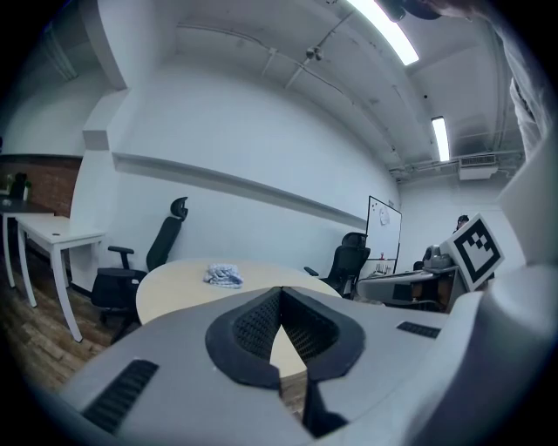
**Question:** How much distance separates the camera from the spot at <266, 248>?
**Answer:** 1488 millimeters.

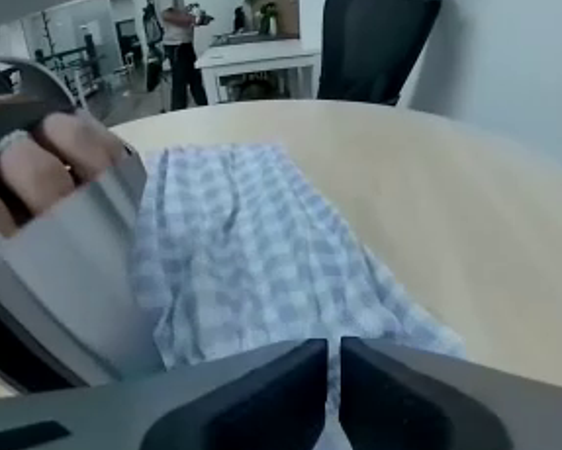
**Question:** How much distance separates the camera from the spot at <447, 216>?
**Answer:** 215 millimeters.

